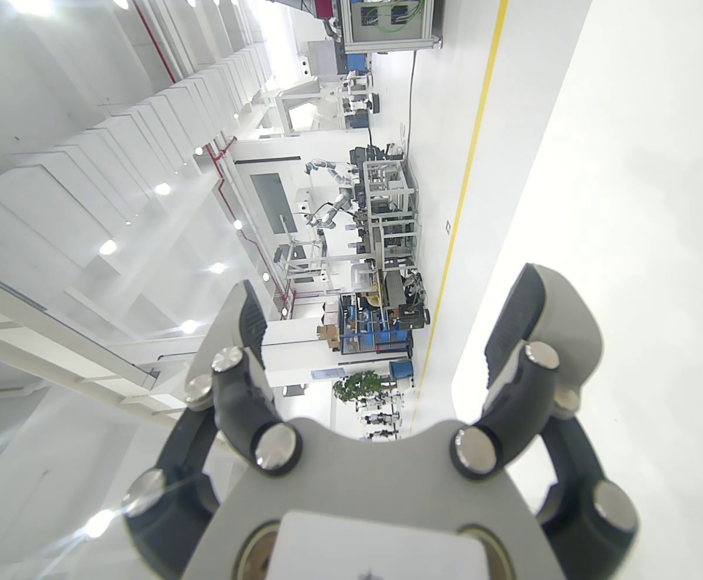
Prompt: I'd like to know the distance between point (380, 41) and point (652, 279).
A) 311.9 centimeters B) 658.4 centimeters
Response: A) 311.9 centimeters

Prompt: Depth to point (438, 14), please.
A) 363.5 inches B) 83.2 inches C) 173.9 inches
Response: B) 83.2 inches

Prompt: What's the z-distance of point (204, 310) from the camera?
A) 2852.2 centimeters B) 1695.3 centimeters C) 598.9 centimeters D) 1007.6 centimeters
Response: C) 598.9 centimeters

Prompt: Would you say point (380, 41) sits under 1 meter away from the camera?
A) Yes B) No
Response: B) No

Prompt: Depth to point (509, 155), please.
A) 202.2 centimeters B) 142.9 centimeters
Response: B) 142.9 centimeters

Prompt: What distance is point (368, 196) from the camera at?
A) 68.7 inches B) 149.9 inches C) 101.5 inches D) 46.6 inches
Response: B) 149.9 inches

